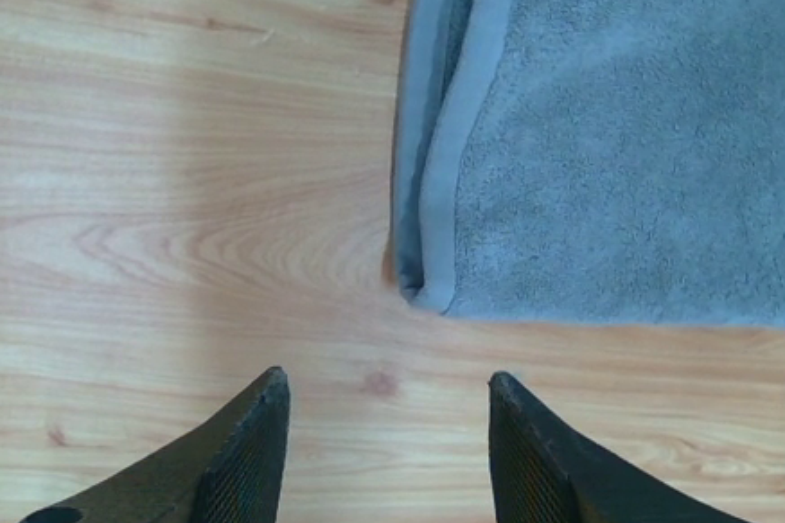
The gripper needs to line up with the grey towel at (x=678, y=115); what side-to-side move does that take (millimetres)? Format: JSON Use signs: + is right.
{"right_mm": 120}

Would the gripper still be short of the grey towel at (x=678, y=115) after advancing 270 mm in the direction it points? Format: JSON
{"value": false}

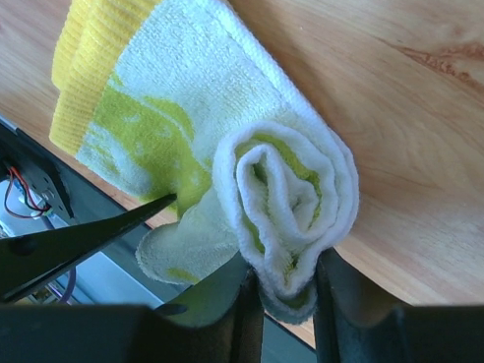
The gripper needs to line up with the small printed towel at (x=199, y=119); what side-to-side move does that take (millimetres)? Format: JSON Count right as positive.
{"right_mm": -32}

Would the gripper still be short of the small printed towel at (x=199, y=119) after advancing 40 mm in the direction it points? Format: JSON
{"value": false}

